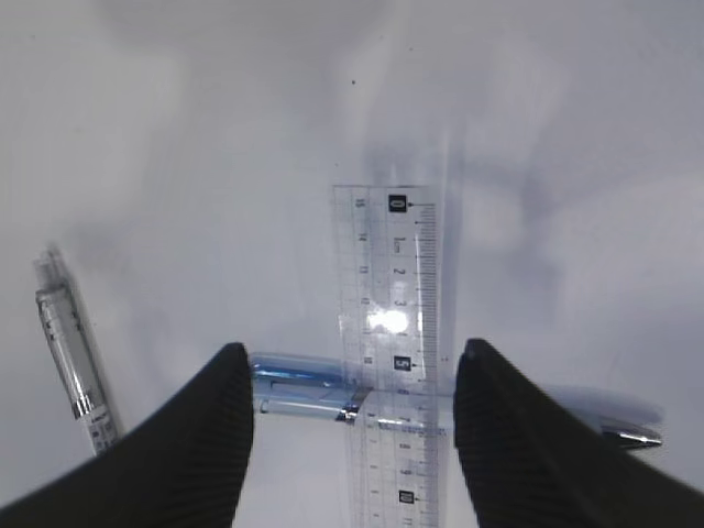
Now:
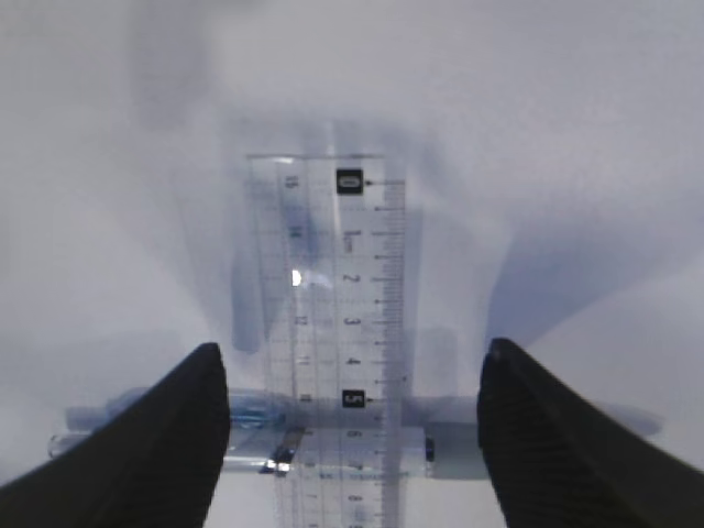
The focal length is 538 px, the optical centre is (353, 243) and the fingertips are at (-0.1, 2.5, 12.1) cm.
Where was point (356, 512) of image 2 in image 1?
[406, 458]
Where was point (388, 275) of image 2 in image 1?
[425, 270]
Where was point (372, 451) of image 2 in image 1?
[416, 407]
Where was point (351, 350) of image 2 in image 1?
[400, 325]
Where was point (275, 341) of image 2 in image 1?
[347, 316]
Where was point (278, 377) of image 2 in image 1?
[349, 343]
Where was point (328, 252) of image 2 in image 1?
[383, 252]
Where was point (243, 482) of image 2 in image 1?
[324, 431]
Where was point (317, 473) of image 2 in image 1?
[377, 422]
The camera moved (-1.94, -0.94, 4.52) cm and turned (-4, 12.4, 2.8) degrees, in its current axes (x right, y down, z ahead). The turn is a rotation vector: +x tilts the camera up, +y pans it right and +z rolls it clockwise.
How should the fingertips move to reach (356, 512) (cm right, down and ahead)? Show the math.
Same point in image 1: (406, 458)
Lens distortion: small
With the camera's turn undone = (406, 458) rotated by (4, -12.4, -2.8) degrees = (299, 416)
Disparity in y = 416 - 512 = -96 px
Pixels from centre = 416 - 243 = 173 px
Depth = (focal length * move down - pixels from centre * move ahead) / disparity = (538 * (-0.94) - 173 * 4.52) / (-96) = (-505.72 - 781.96) / (-96) = -1287.68 / (-96) = 13.4 cm
Right of the camera = (x - centre x) * depth / focal length = (356 - 353) * 13.4 / 538 = 0.1 cm
Down from the camera = (y - centre y) * depth / focal length = (512 - 243) * 13.4 / 538 = 6.7 cm
From the fingertips = (right, down, depth) - fingertips = (0.1, 6.7, 13.4) - (-0.1, 2.5, 12.1) = (0.2, 4.2, 1.3) cm
Between the fingers? no
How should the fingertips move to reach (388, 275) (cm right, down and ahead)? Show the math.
Same point in image 1: (425, 270)
Lens distortion: small
With the camera's turn undone = (425, 270) rotated by (4, -12.4, -2.8) degrees = (308, 232)
Disparity in x = 308 - 388 = -80 px
Pixels from centre = 308 - 353 = -45 px
Depth = (focal length * move right - pixels from centre * move ahead) / disparity = (538 * (-1.94) - (-45) * 4.52) / (-80) = (-1043.72 - (-203.4)) / (-80) = -840.32 / (-80) = 10.5 cm
Right of the camera = (x - centre x) * depth / focal length = (388 - 353) * 10.5 / 538 = 0.7 cm
Down from the camera = (y - centre y) * depth / focal length = (275 - 243) * 10.5 / 538 = 0.6 cm
From the fingertips = (right, down, depth) - fingertips = (0.7, 0.6, 10.5) - (-0.1, 2.5, 12.1) = (0.8, -1.9, -1.6) cm
Between the fingers? no
